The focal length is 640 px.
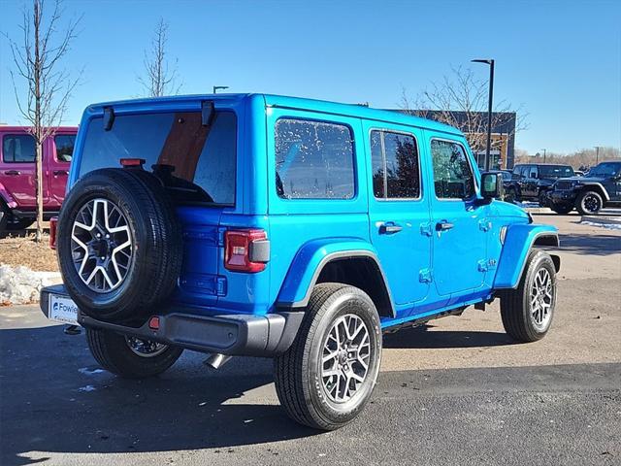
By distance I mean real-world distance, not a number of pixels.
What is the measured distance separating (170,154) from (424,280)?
6.97ft

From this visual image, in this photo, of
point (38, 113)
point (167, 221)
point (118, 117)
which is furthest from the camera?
point (38, 113)

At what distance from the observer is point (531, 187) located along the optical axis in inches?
1072

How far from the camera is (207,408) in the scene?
14.3 feet

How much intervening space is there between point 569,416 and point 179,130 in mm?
3158

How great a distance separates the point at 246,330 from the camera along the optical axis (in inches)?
132

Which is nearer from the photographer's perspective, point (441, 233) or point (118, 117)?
point (118, 117)

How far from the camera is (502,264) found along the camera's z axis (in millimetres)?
5871

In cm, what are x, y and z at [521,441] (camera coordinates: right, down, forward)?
(127, 126, 384)

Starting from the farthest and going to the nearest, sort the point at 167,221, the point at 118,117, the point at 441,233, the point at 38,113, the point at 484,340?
the point at 38,113
the point at 484,340
the point at 441,233
the point at 118,117
the point at 167,221

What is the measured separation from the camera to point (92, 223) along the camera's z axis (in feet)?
12.1

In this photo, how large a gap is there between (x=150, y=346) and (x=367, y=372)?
1.83 m

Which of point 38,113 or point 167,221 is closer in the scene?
point 167,221

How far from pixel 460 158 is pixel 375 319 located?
6.72 feet

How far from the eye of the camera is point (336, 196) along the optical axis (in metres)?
4.08

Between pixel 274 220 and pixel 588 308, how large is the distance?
18.6 feet

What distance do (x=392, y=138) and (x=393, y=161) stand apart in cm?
17

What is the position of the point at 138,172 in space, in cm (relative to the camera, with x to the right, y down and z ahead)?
(-102, -36, 375)

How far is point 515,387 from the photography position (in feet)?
15.9

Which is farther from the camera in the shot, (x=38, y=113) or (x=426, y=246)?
(x=38, y=113)

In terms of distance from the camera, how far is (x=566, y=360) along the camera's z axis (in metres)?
5.63

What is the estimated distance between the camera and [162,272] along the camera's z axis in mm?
3521

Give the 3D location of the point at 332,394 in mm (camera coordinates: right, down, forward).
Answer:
(136, 1006, 3961)
